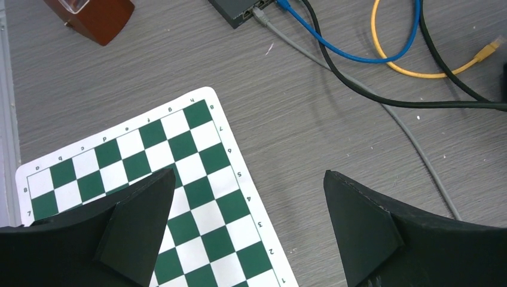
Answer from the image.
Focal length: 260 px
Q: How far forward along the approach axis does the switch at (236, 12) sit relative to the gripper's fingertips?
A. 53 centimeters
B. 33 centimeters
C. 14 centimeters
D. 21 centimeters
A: B
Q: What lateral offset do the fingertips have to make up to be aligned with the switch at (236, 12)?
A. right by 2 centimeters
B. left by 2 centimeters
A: B
